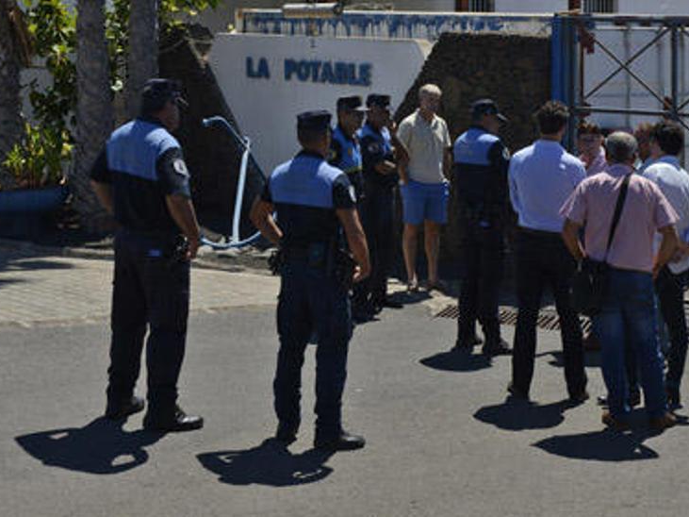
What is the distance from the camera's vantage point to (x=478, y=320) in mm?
11682

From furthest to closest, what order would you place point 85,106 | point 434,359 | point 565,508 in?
1. point 85,106
2. point 434,359
3. point 565,508

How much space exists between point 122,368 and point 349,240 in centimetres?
158

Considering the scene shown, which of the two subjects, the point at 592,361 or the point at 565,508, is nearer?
the point at 565,508

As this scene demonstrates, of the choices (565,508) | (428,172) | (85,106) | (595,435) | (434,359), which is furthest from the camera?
(85,106)

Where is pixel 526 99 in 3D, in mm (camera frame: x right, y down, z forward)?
(1553, -1357, 14789)

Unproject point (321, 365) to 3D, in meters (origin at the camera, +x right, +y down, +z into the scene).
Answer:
(-0.12, 0.55, 8.94)

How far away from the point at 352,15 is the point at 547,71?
155 inches

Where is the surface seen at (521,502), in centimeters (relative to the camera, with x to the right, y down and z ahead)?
(82, 112, 797)

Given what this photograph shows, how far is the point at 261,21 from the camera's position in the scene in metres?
19.7

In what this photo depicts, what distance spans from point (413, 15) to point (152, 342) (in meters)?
8.69

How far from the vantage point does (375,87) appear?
16.6 meters

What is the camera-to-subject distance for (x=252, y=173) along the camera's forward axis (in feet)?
61.1

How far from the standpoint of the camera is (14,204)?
17.6m

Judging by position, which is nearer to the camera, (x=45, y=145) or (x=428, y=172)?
(x=428, y=172)

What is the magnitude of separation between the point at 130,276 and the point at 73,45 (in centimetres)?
1066

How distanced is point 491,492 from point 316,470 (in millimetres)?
923

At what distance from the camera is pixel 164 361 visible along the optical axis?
919cm

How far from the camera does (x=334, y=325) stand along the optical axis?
8.89m

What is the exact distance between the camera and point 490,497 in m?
8.04

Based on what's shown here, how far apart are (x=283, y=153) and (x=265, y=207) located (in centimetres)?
936

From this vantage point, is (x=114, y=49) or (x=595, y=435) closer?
(x=595, y=435)

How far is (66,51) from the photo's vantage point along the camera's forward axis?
19.4 m
